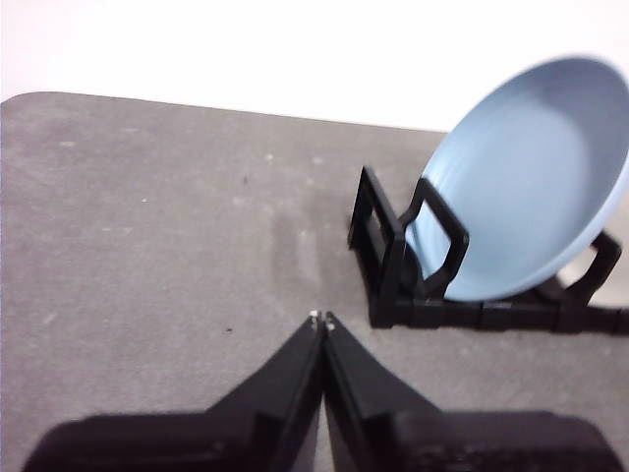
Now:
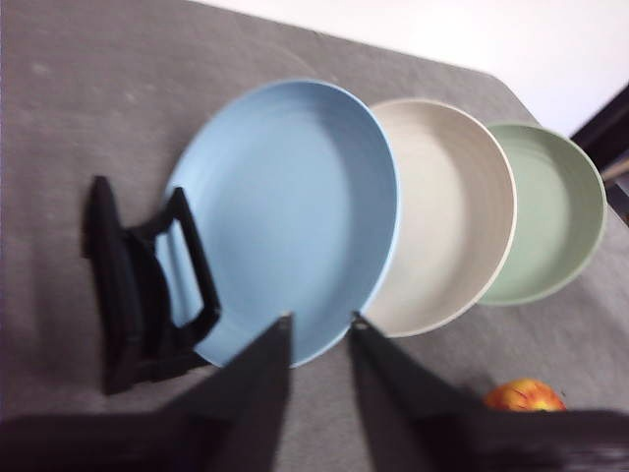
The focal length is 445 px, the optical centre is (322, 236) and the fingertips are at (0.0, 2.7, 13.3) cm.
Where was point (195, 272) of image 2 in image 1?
[441, 226]
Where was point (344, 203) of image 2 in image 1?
[579, 156]
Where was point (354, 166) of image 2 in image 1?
[590, 120]
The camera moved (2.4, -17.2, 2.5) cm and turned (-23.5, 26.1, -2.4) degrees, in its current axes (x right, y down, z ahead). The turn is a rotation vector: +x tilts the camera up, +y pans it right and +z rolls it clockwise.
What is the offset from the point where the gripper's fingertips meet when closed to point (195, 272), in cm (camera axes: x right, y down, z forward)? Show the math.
Same point in image 1: (441, 226)
Lens distortion: small
Without the rotation = (441, 226) rotated by (23.5, -26.1, 2.4) degrees = (237, 30)
Shift in y = 30 - 272 = -242 px
Pixels from centre = 30 - 236 = -206 px
Depth = (focal length * move down - pixels from centre * move ahead) / shift = (445 * (-17.2) - (-206) * 2.5) / (-242) = (-7654 - (-515)) / (-242) = -7139 / (-242) = 29.5 cm
Right of the camera = (x - centre x) * depth / focal length = (195 - 322) * 29.5 / 445 = -8.4 cm
Down from the camera = (y - centre y) * depth / focal length = (272 - 236) * 29.5 / 445 = 2.4 cm
From the fingertips = (right, down, depth) - fingertips = (-8.4, 2.4, 29.5) - (0.0, 2.7, 13.3) = (-8.4, -0.3, 16.2) cm
Between the fingers? no
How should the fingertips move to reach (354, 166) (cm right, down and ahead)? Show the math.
Same point in image 1: (590, 120)
Lens distortion: small
Without the rotation = (590, 120) rotated by (23.5, -26.1, 2.4) degrees = (393, -65)
Shift in y = -65 - 166 = -231 px
Pixels from centre = -65 - 236 = -301 px
Depth = (focal length * move down - pixels from centre * move ahead) / shift = (445 * (-17.2) - (-301) * 2.5) / (-231) = (-7654 - (-752.5)) / (-231) = -6901.5 / (-231) = 29.9 cm
Right of the camera = (x - centre x) * depth / focal length = (354 - 322) * 29.9 / 445 = 2.2 cm
Down from the camera = (y - centre y) * depth / focal length = (166 - 236) * 29.9 / 445 = -4.7 cm
From the fingertips = (right, down, depth) - fingertips = (2.2, -4.7, 29.9) - (0.0, 2.7, 13.3) = (2.2, -7.4, 16.6) cm
Between the fingers? no
